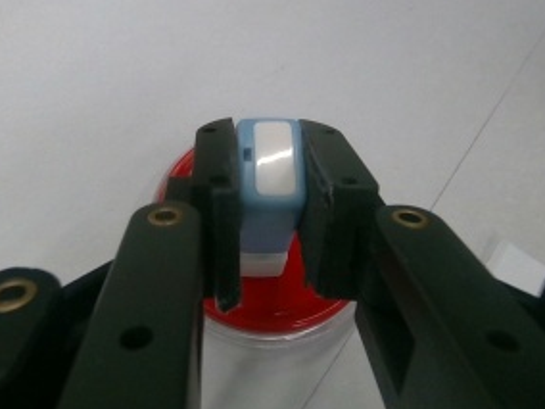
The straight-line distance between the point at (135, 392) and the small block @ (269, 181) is 0.062 m.
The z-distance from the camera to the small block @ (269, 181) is 0.099 m.
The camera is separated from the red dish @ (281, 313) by 0.126 m.
